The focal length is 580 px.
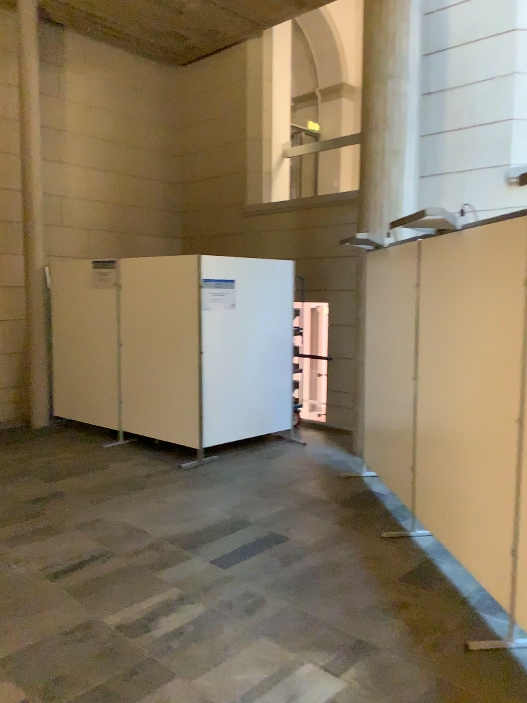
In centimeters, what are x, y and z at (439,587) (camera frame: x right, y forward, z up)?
(95, 313, -131)

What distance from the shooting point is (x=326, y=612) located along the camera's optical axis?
288cm

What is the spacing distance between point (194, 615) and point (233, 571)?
47 centimetres

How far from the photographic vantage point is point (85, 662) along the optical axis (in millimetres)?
2498

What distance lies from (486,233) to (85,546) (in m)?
2.93

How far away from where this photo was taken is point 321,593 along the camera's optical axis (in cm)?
306

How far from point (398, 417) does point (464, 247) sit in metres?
1.51

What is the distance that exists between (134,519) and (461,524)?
2154 millimetres

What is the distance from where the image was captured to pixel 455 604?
9.75ft

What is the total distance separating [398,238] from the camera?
3982 millimetres

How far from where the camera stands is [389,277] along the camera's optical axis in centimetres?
427

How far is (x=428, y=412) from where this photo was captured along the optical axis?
12.0 ft

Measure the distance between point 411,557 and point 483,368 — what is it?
1318 mm

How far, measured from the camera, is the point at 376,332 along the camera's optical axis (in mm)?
4559

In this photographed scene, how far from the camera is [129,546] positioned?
3.60 meters

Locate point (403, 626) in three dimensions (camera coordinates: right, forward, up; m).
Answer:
(0.67, 2.77, -1.34)

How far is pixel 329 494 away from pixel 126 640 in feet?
7.27

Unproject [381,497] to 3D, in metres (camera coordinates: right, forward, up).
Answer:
(0.91, 4.45, -1.17)
